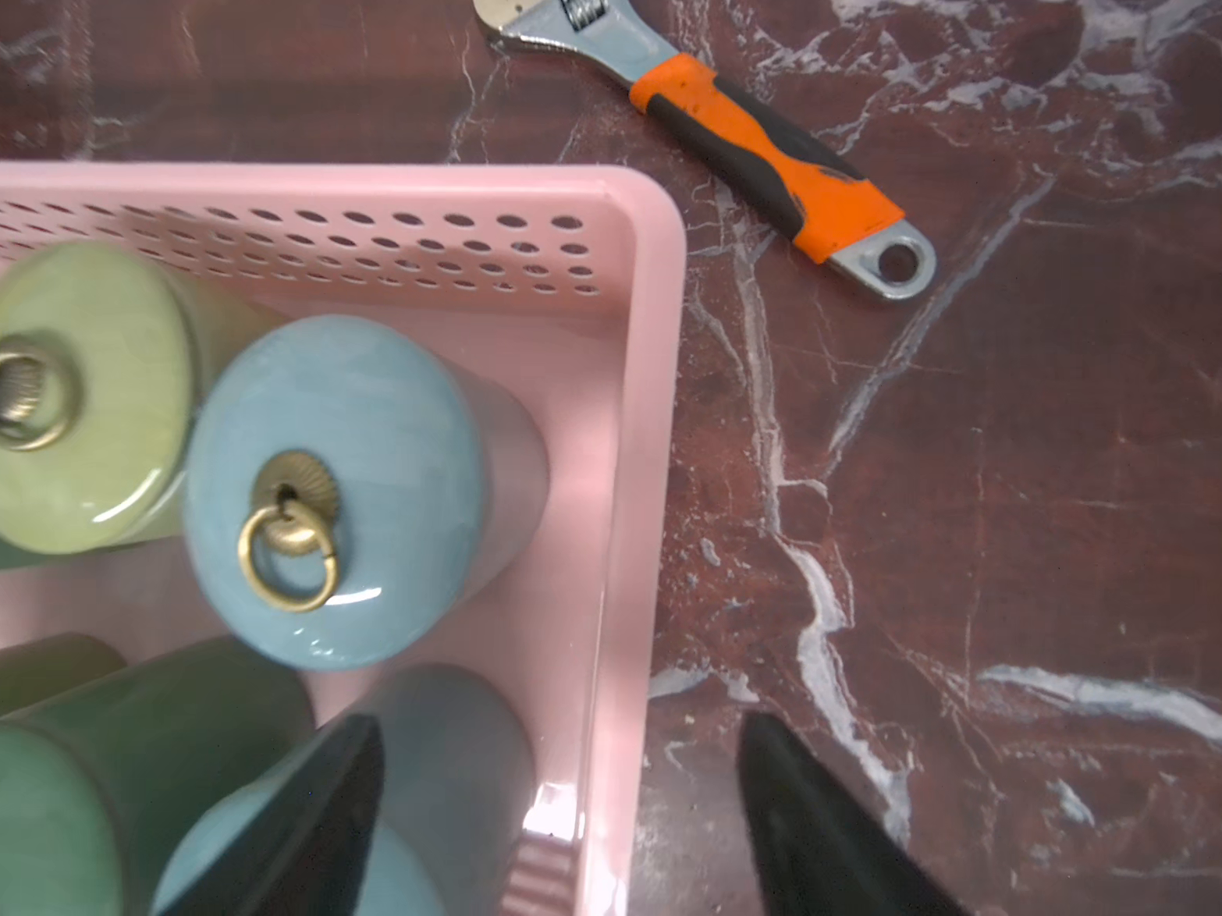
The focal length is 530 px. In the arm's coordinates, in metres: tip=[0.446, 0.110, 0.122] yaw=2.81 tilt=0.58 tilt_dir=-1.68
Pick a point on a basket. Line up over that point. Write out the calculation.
Basket: pixel (520, 267)
Spot straight below the gripper: (600, 615)
Offset right in the image ≈ -0.022 m
Offset up in the image ≈ 0.109 m
Image right, in the arm's axes = (cos(yaw), sin(yaw)) = (cos(2.81), sin(2.81)) = (-0.946, 0.326)
Image up, in the arm's axes = (-sin(yaw), cos(yaw)) = (-0.326, -0.946)
Move = offset right * image right + offset up * image up = -0.022 * (-0.946, 0.326) + 0.109 * (-0.326, -0.946) = (-0.015, -0.110) m
Target = tip + move = (0.446, 0.110) + (-0.015, -0.110) = (0.431, 0.000) m
Distance to move = sqrt((-0.015)^2 + (-0.110)^2) = 0.111 m
Lined up before moving (within 0.02 m)? 0.111 >= 0.02, so no
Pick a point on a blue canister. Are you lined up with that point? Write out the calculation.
Blue canister: pixel (370, 469)
Spot straight below the gripper: (600, 615)
Offset right in the image ≈ -0.045 m
Offset up in the image ≈ 0.047 m
Image right, in the arm's axes = (cos(yaw), sin(yaw)) = (cos(2.81), sin(2.81)) = (-0.946, 0.326)
Image up, in the arm's axes = (-sin(yaw), cos(yaw)) = (-0.326, -0.946)
Move = offset right * image right + offset up * image up = -0.045 * (-0.946, 0.326) + 0.047 * (-0.326, -0.946) = (0.027, -0.059) m
Target = tip + move = (0.446, 0.110) + (0.027, -0.059) = (0.473, 0.051) m
Distance to move = sqrt(0.027^2 + (-0.059)^2) = 0.065 m
Lined up (within 0.02 m)? 0.065 >= 0.02, so no
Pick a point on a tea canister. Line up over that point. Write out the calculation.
Tea canister: pixel (99, 342)
Spot straight below the gripper: (600, 615)
Offset right in the image ≈ -0.117 m
Offset up in the image ≈ 0.076 m
Image right, in the arm's axes = (cos(yaw), sin(yaw)) = (cos(2.81), sin(2.81)) = (-0.946, 0.326)
Image up, in the arm's axes = (-sin(yaw), cos(yaw)) = (-0.326, -0.946)
Move = offset right * image right + offset up * image up = -0.117 * (-0.946, 0.326) + 0.076 * (-0.326, -0.946) = (0.086, -0.110) m
Target = tip + move = (0.446, 0.110) + (0.086, -0.110) = (0.532, 0.000) m
Distance to move = sqrt(0.086^2 + (-0.110)^2) = 0.140 m
Lined up before moving (within 0.02 m)? 0.140 >= 0.02, so no
